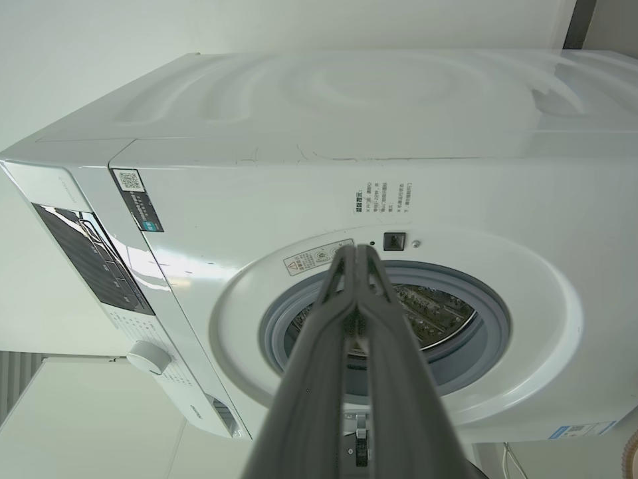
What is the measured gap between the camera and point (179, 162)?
276mm

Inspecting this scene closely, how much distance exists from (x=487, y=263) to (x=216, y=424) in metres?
0.560

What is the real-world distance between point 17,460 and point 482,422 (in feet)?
5.133

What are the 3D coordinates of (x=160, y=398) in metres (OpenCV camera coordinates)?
(-0.615, 0.616, 1.335)

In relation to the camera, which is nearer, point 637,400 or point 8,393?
point 637,400

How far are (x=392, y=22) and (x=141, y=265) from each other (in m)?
0.672

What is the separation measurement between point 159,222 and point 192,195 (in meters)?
0.049

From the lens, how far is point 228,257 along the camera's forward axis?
334mm

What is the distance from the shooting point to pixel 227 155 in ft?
0.915

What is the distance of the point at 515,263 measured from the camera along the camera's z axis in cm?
33.3

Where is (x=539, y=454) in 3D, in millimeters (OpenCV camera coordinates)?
(629, 616, 870)

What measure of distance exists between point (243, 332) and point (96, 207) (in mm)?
225

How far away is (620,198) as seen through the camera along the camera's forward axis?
0.836 ft

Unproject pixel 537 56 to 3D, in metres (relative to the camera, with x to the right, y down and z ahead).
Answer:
(0.406, -0.342, 0.563)

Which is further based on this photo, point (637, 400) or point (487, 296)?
point (637, 400)

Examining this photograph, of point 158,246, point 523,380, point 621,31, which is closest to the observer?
point 158,246

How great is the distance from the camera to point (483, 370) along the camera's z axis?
1.555ft

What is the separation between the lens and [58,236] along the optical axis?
35.4cm

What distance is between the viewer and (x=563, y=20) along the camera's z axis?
633 millimetres

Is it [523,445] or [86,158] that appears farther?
[523,445]

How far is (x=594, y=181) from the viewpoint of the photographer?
0.248m

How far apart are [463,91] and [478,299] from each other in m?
0.254

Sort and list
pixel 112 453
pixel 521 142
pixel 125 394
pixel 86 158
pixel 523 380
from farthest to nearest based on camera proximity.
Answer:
pixel 125 394, pixel 112 453, pixel 523 380, pixel 86 158, pixel 521 142
